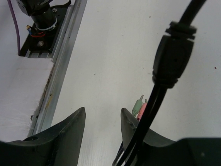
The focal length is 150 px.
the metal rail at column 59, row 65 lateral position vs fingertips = 5 inches left
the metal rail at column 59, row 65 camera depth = 16 inches
